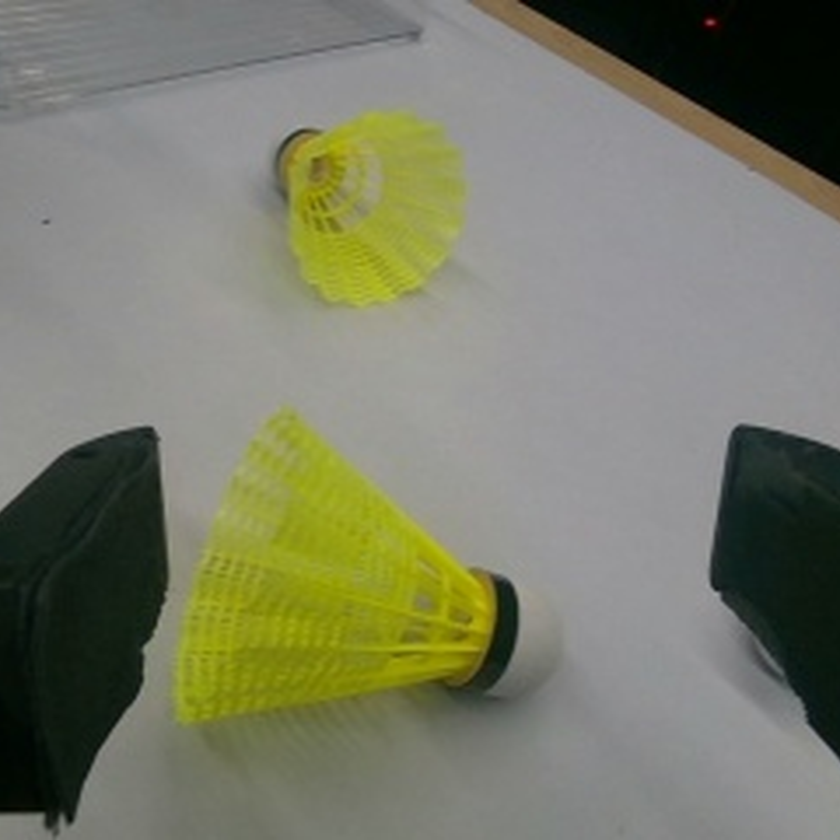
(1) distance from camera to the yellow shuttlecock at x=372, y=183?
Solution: 27.2 cm.
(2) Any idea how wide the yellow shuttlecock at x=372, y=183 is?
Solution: 6.0 cm.
